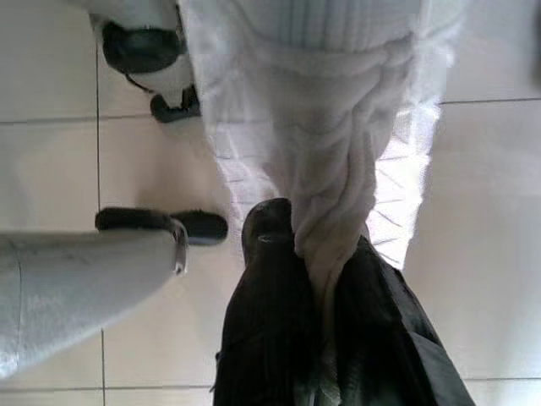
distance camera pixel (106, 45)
Approx. 33.3 centimetres
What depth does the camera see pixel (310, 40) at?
Approx. 6.3 centimetres
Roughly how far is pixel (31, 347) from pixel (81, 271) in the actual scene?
Approx. 5.2 centimetres
